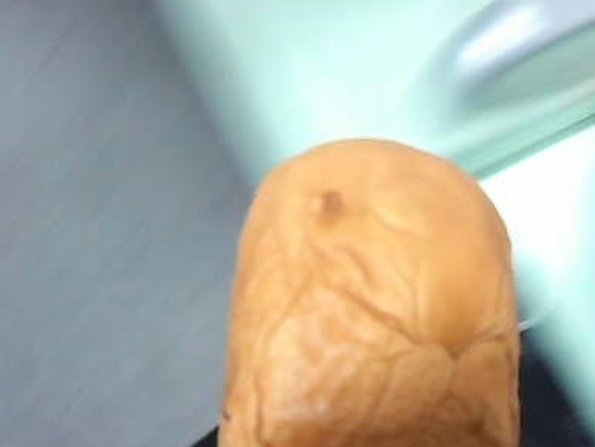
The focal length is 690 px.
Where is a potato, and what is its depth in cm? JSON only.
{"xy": [368, 429], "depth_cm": 8.6}
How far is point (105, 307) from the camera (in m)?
0.304
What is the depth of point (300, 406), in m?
0.087
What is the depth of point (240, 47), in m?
0.257
